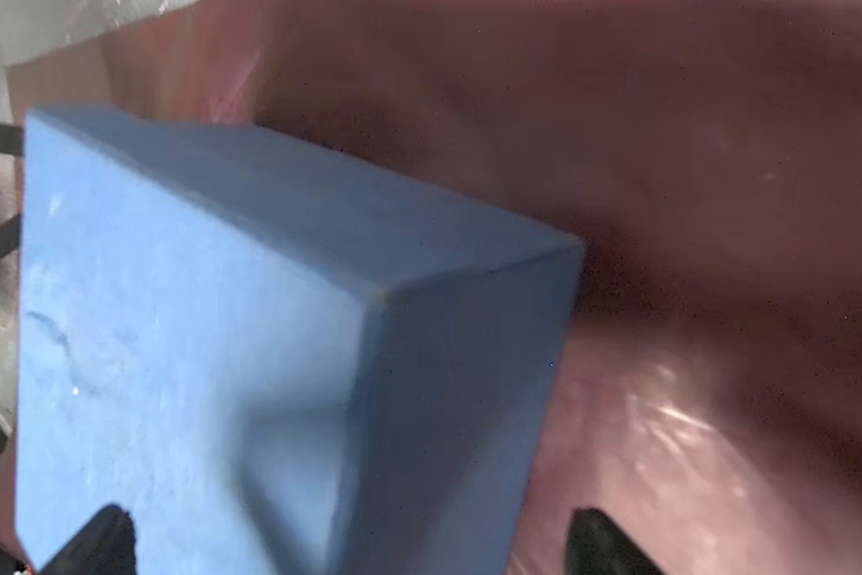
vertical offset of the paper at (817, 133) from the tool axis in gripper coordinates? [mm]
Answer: Go 52 mm up.
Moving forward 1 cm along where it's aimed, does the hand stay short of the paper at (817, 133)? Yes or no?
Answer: yes
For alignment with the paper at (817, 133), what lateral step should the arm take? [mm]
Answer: From here, 83 mm right.
